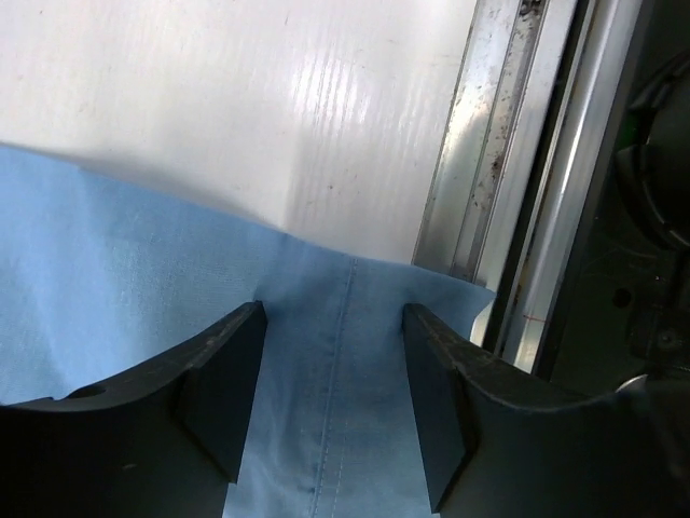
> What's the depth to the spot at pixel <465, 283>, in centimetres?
14.3 cm
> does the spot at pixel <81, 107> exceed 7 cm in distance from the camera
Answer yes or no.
yes
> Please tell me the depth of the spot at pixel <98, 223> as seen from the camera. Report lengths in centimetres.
14.6 cm
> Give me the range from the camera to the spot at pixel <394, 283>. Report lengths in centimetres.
14.1 cm
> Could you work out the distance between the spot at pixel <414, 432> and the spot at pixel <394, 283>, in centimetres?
5.2 cm
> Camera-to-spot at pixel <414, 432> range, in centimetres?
14.4 cm
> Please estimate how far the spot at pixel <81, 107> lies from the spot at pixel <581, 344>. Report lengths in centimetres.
19.3 cm
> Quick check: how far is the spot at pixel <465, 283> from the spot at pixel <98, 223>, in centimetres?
12.8 cm
